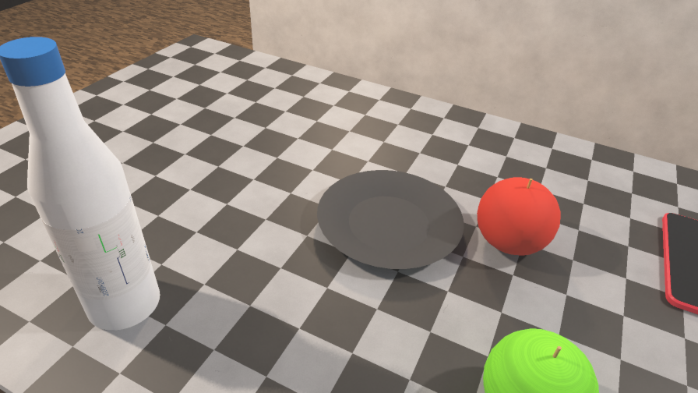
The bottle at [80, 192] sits 32.2 centimetres from the camera.
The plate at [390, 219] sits 52.5 centimetres from the camera.
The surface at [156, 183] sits 55.7 centimetres from the camera.
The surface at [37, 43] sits 28.8 centimetres from the camera.
